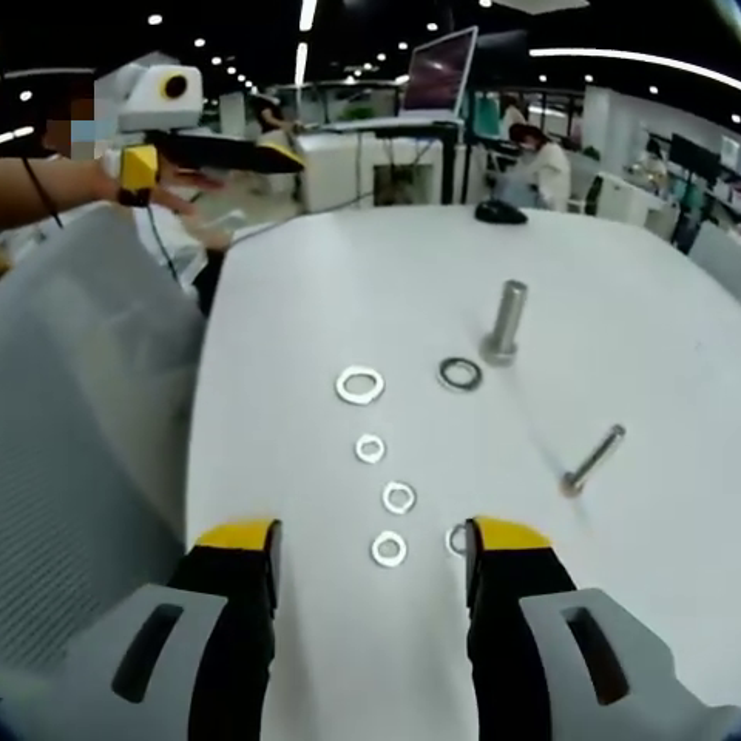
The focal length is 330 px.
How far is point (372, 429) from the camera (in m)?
0.21
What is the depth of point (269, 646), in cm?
6.3
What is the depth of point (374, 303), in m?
0.31
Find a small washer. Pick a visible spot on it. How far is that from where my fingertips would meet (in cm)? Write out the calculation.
Where the fingertips would meet: pixel (371, 526), depth ≈ 12.5 cm
Small washer: pixel (453, 363), depth ≈ 24.7 cm
Forward = object depth - fingertip depth = 24.7 - 12.5 = 12.2 cm
Right of the fingertips ≈ 6.6 cm
Down from the fingertips ≈ -7.2 cm
Total distance = √(forward² + right² + down²) = √(12.2² + 6.6² + (-7.2)²) = 15.6 cm
